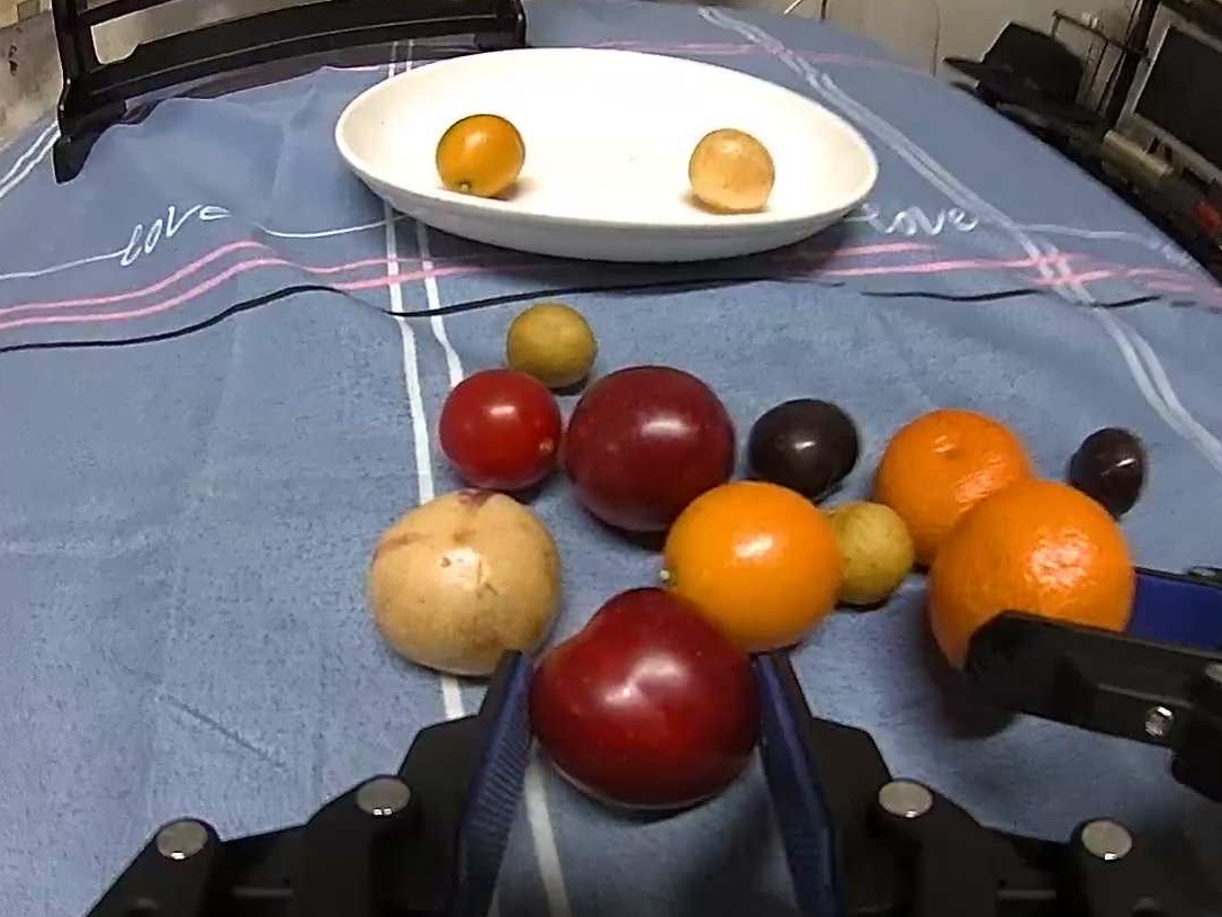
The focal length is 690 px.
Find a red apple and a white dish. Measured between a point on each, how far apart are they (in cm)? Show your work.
Red apple: pixel (644, 708), depth ~ 10.9 cm
White dish: pixel (613, 124), depth ~ 34.8 cm
Difference in the image plane ~ 24.0 cm
Depth difference = 34.8 - 10.9 = 23.9 cm
Distance = sqrt(difference in the image plane**2 + depth difference**2) = sqrt(24.0**2 + 23.9**2) = 33.9 cm
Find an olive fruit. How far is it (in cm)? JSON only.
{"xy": [1106, 469], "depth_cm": 19.2}
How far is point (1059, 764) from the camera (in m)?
0.140
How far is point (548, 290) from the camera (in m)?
0.237
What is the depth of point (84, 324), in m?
0.204
